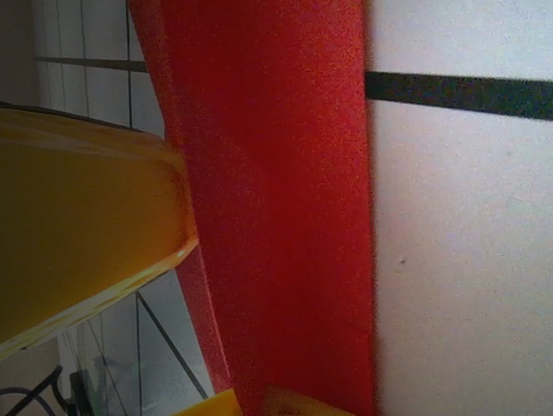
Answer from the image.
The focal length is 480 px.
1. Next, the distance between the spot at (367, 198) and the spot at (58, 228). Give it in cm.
4.8 cm or so.
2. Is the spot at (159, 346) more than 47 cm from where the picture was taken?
nope
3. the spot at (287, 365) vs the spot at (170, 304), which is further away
It's the spot at (170, 304).
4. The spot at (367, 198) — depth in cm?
7.4 cm or so.
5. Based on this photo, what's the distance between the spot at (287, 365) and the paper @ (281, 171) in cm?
Just about 3.5 cm.
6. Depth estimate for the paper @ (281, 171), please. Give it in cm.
It's 8.3 cm away.
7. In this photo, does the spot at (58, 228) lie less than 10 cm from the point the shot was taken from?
yep
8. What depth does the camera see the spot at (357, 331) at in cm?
I'd say 7.8 cm.
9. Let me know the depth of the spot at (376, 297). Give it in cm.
It's roughly 7.7 cm from the lens.
